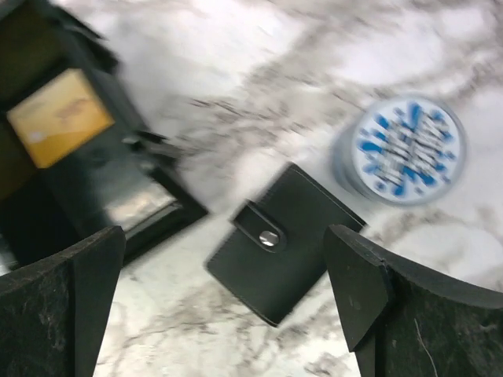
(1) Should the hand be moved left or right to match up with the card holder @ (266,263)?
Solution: Right
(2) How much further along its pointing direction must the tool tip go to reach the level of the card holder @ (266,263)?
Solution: 37 mm
